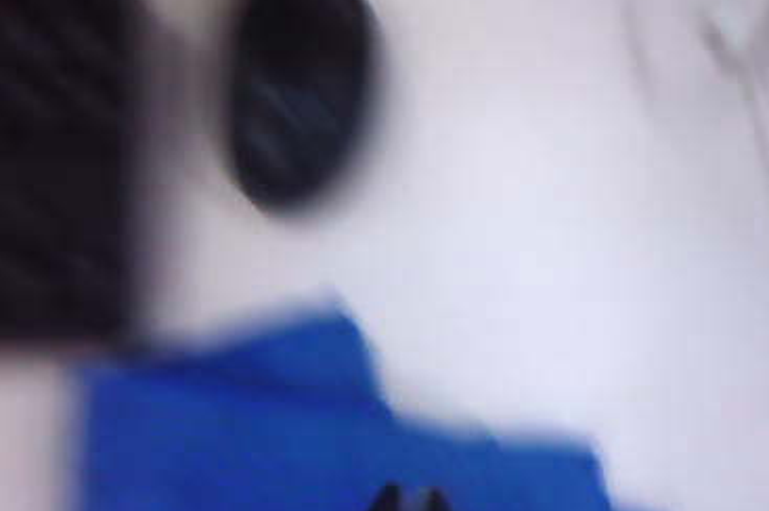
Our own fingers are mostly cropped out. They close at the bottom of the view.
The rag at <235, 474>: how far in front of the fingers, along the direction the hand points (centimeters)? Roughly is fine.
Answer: Close to 13 centimeters.
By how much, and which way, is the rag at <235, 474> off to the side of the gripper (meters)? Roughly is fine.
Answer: 0.07 meters left or so.
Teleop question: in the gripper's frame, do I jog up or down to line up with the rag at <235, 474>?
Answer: It's down.
